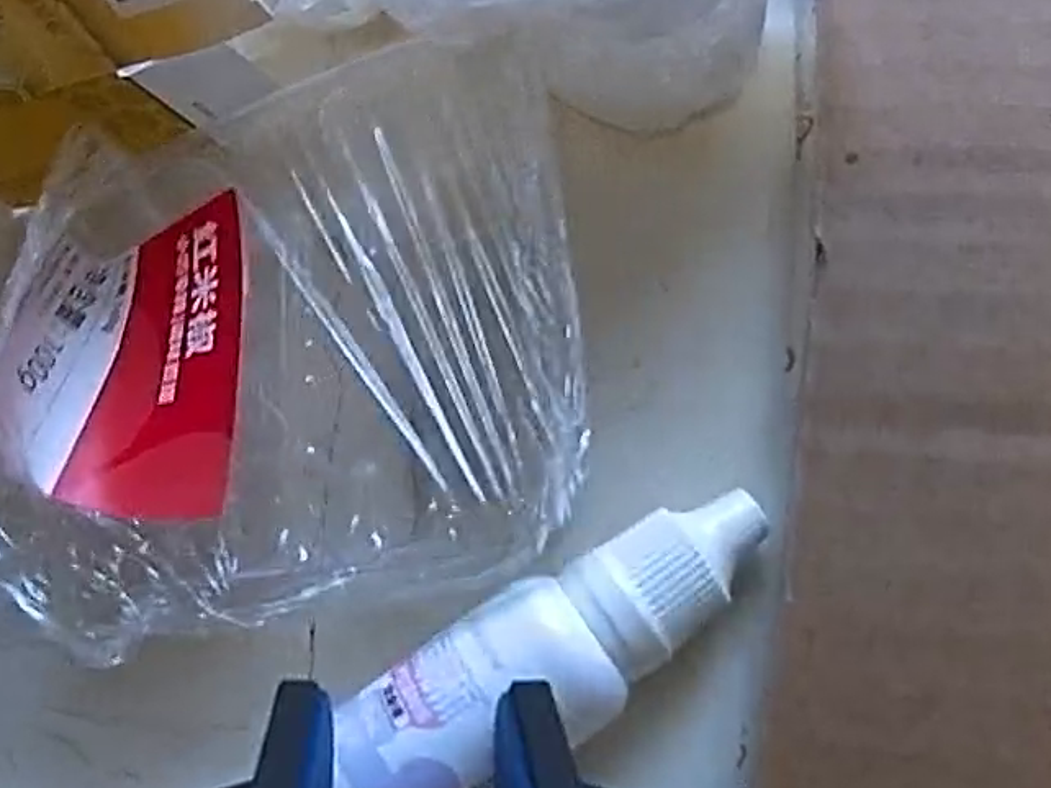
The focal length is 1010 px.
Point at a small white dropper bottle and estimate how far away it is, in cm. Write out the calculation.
Position in the image: (536, 657)
Opposite edges: (502, 593), (596, 734)
Span in pixels = √((596 - 502)² + (734 - 593)²) = 169 px
Physical span ≈ 2.3 cm
Depth = focal length × physical span / span in pixels = 1010 × 2.3 / 169 = 13.7 cm
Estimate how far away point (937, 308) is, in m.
0.129
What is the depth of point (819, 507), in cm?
13.2
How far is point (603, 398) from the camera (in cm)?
16.0
